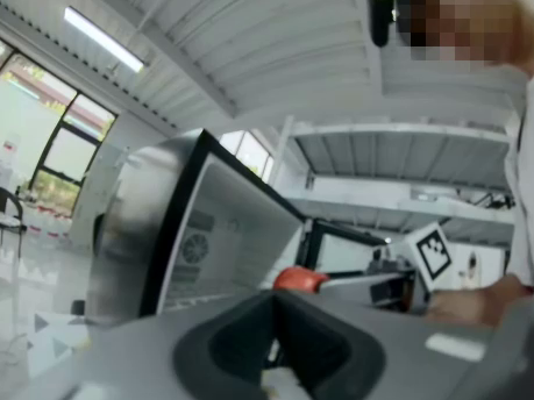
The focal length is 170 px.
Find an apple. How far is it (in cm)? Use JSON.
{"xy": [300, 280], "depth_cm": 17.8}
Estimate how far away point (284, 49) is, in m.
1.402
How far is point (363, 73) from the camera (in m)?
1.400
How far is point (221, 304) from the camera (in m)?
0.082
